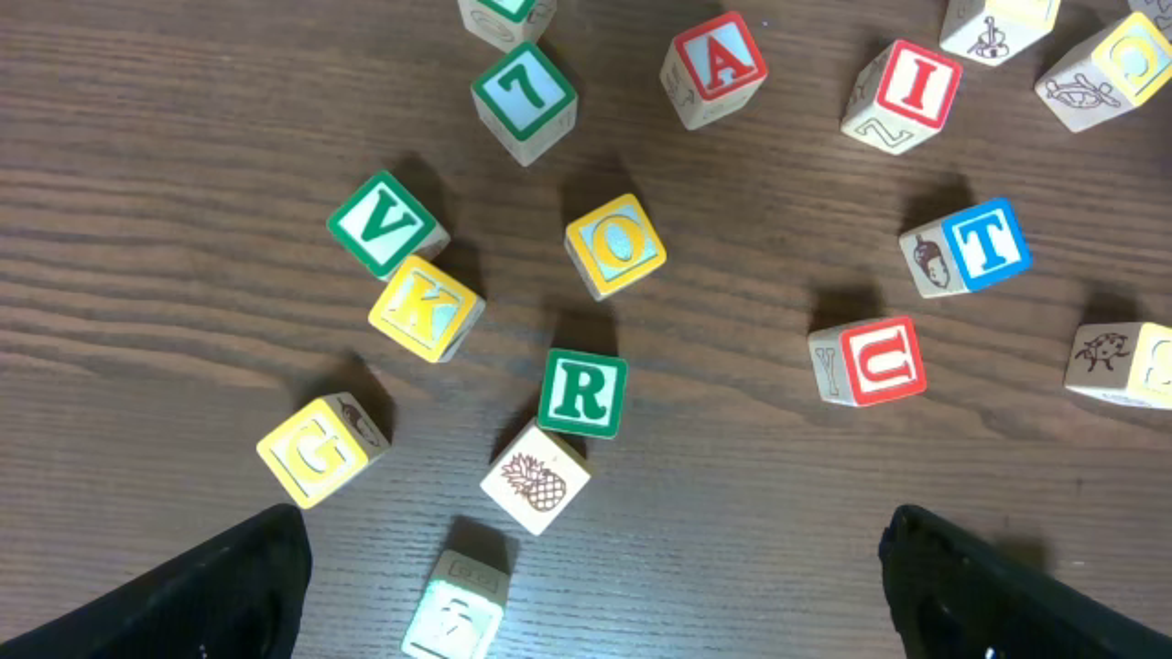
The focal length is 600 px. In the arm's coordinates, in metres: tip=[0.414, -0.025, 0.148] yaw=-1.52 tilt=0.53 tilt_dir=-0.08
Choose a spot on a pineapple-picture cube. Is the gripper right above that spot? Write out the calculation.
Pineapple-picture cube: at (539, 475)
Where the gripper would land: (560, 444)
Gap right in the image ≈ -0.008 m
Gap up in the image ≈ -0.012 m
Image right, in the arm's axes = (cos(yaw), sin(yaw)) = (cos(-1.52), sin(-1.52)) = (0.051, -0.999)
Image up, in the arm's axes = (-sin(yaw), cos(yaw)) = (0.999, 0.051)
Move = gap right × image right + gap up × image up = -0.008 × (0.051, -0.999) + (-0.012) × (0.999, 0.051) = (-0.012, 0.007) m
New position = tip + move = (0.414, -0.025) + (-0.012, 0.007) = (0.402, -0.018) m
Distance to move = √((-0.012)² + 0.007²) = 0.014 m
Lined up (within 0.02 m)? 0.014 < 0.02, so yes
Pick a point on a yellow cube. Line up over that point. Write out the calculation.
Yellow cube: at (425, 312)
Where the gripper would land: (560, 444)
Gap right in the image ≈ -0.050 m
Gap up in the image ≈ 0.048 m
Image right, in the arm's axes = (cos(yaw), sin(yaw)) = (cos(-1.52), sin(-1.52)) = (0.051, -0.999)
Image up, in the arm's axes = (-sin(yaw), cos(yaw)) = (0.999, 0.051)
Move = gap right × image right + gap up × image up = -0.050 × (0.051, -0.999) + 0.048 × (0.999, 0.051) = (0.045, 0.052) m
New position = tip + move = (0.414, -0.025) + (0.045, 0.052) = (0.459, 0.027) m
Distance to move = √(0.045² + 0.052²) = 0.069 m
Lined up already (within 0.02 m)? 0.069 ≥ 0.02, so no
